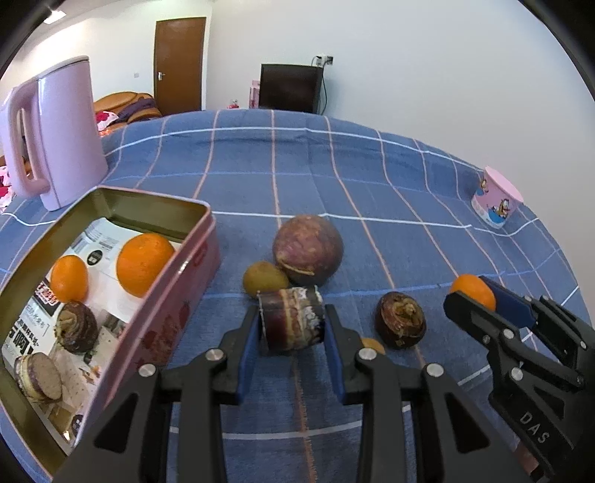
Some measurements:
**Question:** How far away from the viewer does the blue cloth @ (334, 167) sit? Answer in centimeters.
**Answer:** 30.6

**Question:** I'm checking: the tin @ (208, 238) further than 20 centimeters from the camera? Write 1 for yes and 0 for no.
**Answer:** 0

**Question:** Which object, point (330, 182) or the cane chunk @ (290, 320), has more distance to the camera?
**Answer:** point (330, 182)

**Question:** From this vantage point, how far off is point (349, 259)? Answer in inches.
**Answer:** 7.4

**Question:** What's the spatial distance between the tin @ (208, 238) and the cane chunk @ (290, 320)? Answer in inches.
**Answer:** 2.9

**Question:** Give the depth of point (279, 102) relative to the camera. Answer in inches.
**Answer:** 60.4

